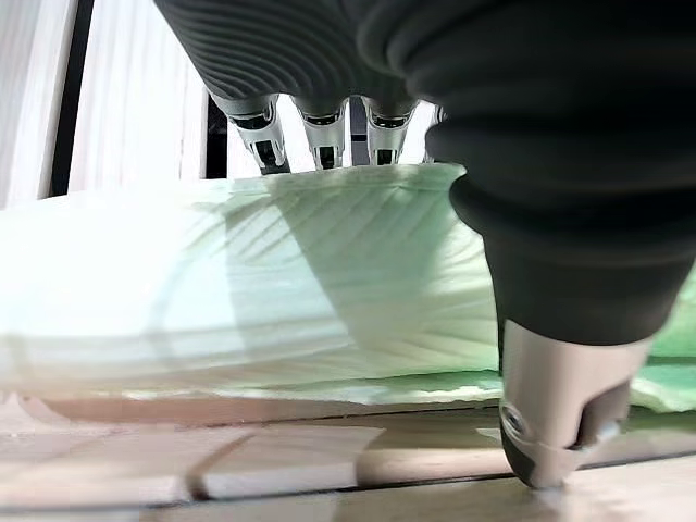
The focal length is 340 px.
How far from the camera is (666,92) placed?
1.42 inches

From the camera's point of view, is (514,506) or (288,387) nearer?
(514,506)

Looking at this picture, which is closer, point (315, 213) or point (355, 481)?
point (355, 481)

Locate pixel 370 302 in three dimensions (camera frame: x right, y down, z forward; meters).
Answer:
(0.005, 0.007, 0.101)

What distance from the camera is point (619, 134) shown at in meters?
0.04

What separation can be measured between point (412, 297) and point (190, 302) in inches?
2.84

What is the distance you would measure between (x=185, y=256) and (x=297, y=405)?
0.06 metres

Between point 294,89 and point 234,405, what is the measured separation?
0.327 feet

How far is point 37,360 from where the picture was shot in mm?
109

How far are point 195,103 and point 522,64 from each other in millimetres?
168

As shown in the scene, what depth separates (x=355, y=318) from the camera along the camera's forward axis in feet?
0.33

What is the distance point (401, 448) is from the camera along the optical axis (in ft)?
0.24

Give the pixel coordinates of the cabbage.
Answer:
(250, 283)

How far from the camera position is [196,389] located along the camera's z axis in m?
0.11

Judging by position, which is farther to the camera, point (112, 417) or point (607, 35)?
point (112, 417)

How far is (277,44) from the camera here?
0.07 m

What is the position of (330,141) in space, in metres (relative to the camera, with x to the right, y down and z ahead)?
(-0.010, -0.054, 0.131)

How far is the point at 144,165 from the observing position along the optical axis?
16.0 cm
